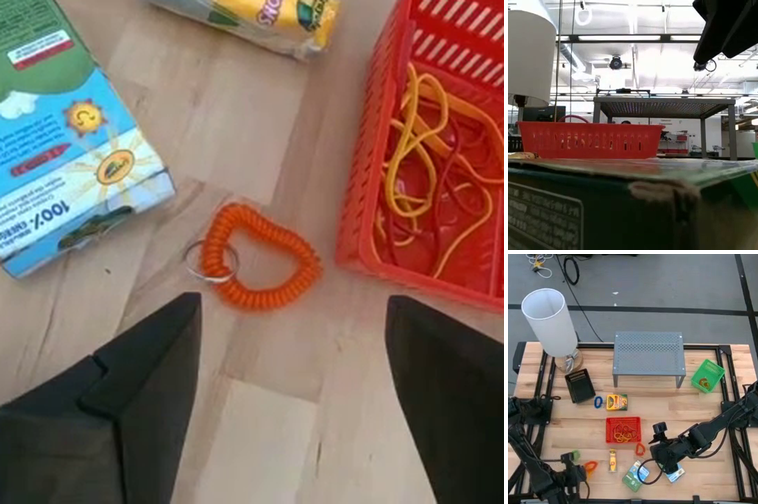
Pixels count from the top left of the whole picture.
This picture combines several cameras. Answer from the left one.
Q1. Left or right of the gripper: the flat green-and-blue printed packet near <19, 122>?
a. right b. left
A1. b

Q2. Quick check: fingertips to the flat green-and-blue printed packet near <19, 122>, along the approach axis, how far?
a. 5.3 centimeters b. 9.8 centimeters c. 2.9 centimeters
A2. b

